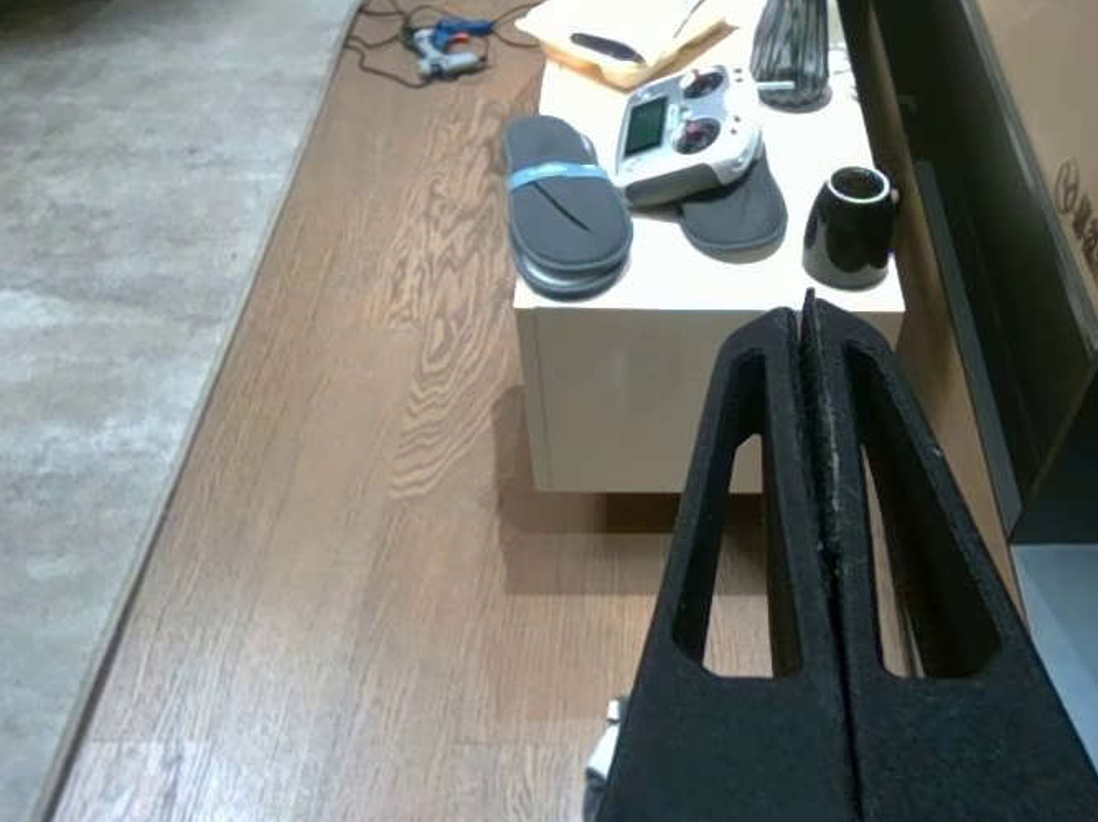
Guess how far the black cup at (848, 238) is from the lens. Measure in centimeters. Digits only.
102.8
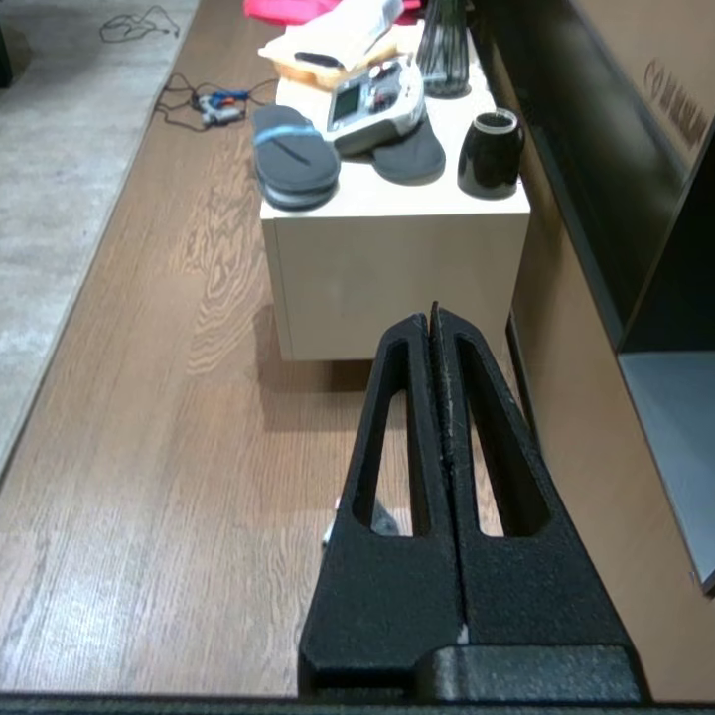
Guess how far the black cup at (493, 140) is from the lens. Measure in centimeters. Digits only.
86.9
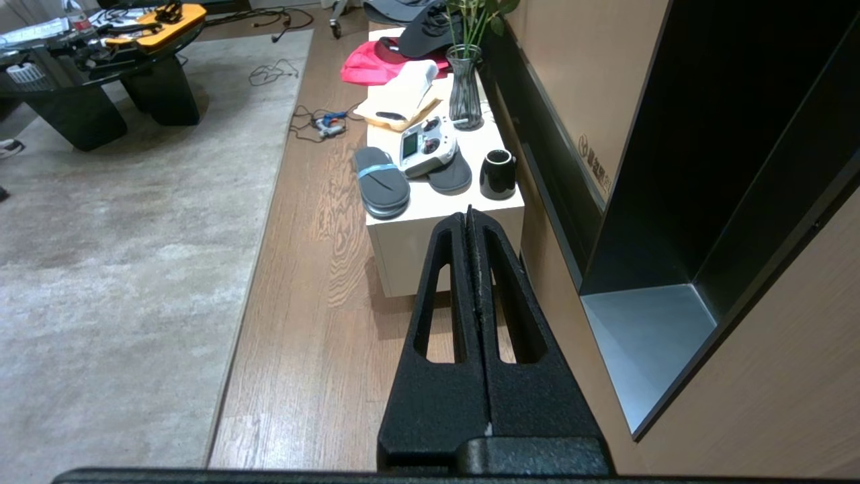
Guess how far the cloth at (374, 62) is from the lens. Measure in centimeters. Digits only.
153.5
